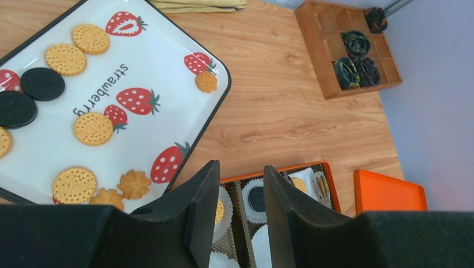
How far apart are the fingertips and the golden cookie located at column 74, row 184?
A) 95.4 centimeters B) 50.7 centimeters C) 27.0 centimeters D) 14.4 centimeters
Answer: C) 27.0 centimeters
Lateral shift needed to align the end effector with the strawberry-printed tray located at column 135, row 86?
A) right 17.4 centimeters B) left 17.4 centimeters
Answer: B) left 17.4 centimeters
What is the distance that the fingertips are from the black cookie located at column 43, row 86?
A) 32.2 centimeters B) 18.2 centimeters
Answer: A) 32.2 centimeters
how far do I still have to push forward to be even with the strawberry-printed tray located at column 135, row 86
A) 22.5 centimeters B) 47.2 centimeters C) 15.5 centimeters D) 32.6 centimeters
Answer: A) 22.5 centimeters
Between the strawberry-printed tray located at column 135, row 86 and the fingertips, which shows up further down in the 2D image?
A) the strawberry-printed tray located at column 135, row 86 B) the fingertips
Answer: B) the fingertips
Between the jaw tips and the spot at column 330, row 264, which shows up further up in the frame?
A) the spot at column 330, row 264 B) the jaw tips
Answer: B) the jaw tips
